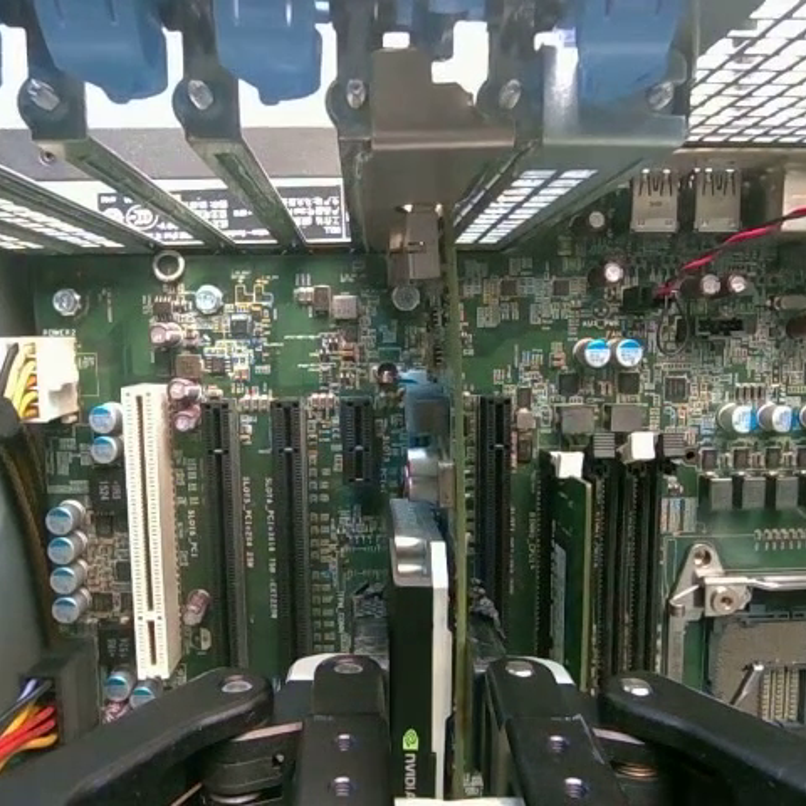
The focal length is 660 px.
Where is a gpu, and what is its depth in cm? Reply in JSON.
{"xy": [422, 605], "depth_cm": 12.8}
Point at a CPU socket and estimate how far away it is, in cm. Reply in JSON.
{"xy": [774, 628], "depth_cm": 21.0}
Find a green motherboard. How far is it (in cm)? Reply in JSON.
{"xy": [271, 338], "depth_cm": 19.8}
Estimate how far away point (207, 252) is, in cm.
19.5
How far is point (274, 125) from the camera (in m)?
0.20
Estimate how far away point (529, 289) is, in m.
0.20
